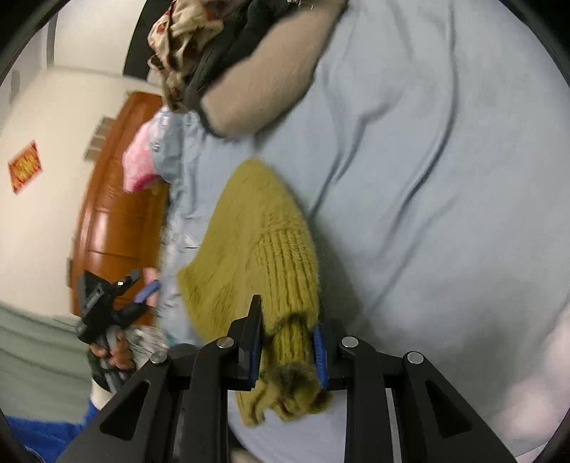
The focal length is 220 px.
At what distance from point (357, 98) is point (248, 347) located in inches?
8.60

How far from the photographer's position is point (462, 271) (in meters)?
0.106

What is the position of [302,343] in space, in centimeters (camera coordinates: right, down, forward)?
(0.8, 4.5, 9.2)

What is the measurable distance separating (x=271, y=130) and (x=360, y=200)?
17.8cm

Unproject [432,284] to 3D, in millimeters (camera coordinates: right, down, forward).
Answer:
(101, 27, 122)

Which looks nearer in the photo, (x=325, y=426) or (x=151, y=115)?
(x=325, y=426)

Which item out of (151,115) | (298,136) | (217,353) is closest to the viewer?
(217,353)

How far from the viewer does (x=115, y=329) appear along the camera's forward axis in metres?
0.250

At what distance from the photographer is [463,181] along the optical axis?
10.6 centimetres

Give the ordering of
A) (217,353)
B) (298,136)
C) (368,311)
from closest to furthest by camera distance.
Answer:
(217,353) → (368,311) → (298,136)

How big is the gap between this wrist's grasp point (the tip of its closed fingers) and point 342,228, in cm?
9.0

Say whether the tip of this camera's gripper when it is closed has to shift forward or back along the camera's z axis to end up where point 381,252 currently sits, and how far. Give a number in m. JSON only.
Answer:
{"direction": "forward", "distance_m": 0.027}

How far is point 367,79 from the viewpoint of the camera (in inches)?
6.09

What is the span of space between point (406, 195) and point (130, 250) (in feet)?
4.950

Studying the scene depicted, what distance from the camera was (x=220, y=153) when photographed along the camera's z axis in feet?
1.393

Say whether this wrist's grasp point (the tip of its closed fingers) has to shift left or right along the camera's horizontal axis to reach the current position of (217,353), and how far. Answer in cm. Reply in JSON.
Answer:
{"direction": "left", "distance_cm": 2.6}

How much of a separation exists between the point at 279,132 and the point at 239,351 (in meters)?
0.262

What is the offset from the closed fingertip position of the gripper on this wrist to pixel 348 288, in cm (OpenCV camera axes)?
(5.3, 0.0, 4.6)

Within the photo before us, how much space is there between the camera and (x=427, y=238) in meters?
0.127

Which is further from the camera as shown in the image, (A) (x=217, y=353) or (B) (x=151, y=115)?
(B) (x=151, y=115)

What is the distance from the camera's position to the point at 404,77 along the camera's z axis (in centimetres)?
12.7

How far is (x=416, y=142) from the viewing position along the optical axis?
13.0 cm

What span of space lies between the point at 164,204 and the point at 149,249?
31.8 centimetres

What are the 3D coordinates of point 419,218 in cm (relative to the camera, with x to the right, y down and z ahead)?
(9.6, -1.8, 13.2)

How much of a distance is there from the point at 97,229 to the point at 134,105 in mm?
969

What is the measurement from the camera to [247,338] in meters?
0.082

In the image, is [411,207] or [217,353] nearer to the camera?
[217,353]
